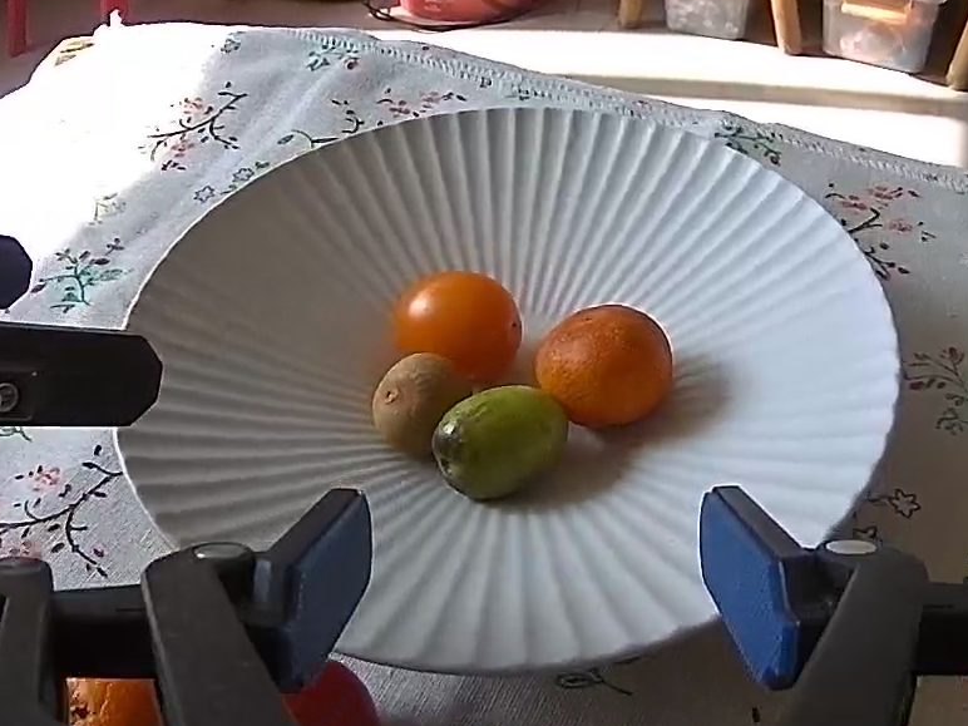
The orange tomato at (458,322) is approximately four centimetres in width.
The mandarin at (606,364) has a width of three centimetres.
Looking at the white ribbed plate at (668,203) and the red fruit at (342,705), the camera sits closer to the red fruit.
Of the pair the orange fruit at (117,725) and the green fruit at (502,423), the one farther out is the green fruit.
